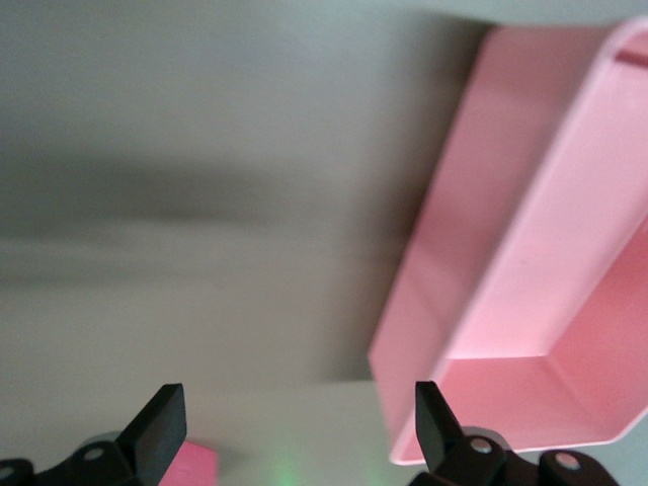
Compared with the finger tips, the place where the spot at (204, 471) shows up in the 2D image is lower.
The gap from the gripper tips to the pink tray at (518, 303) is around 0.30 meters.
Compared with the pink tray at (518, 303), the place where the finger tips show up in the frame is lower.
